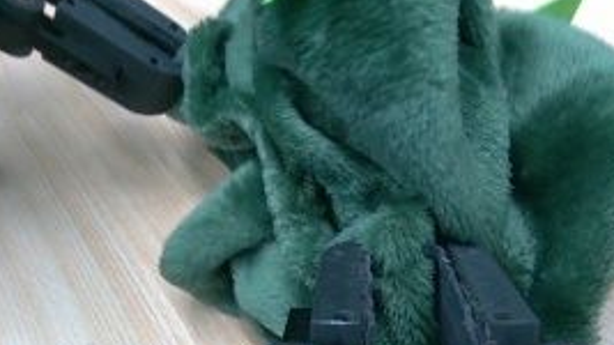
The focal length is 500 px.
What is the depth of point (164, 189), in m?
0.20
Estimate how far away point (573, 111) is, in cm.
11.4
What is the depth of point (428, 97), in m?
0.10
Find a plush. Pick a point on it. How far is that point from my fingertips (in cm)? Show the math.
Where the fingertips would meet: pixel (397, 277), depth ≈ 11.2 cm
Plush: pixel (421, 118), depth ≈ 10.6 cm
Forward = object depth - fingertip depth = 10.6 - 11.2 = -0.6 cm
Right of the fingertips ≈ 0.5 cm
Down from the fingertips ≈ -3.4 cm
Distance = sqrt(forward^2 + right^2 + down^2) = sqrt((-0.6)^2 + 0.5^2 + (-3.4)^2) = 3.5 cm
